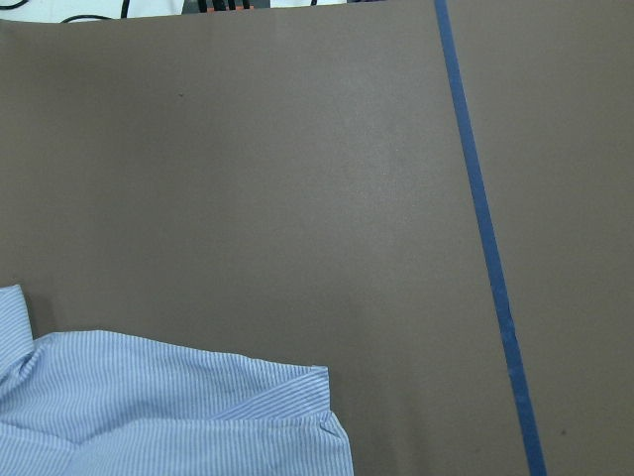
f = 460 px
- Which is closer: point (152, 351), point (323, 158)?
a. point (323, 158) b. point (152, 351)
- b
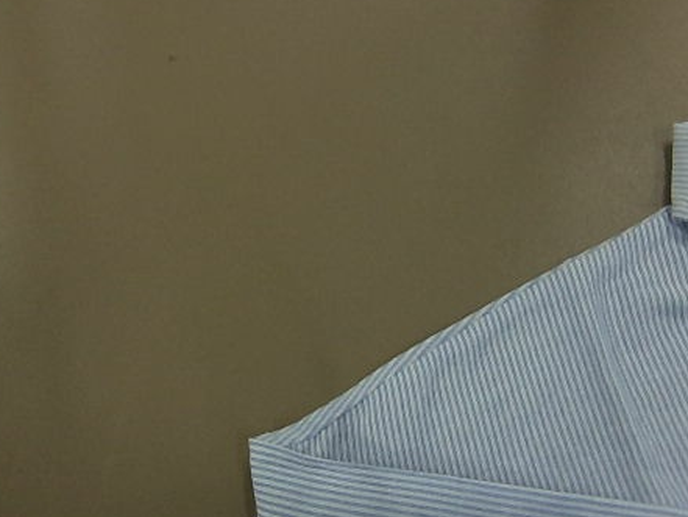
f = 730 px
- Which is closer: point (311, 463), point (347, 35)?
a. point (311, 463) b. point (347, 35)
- a
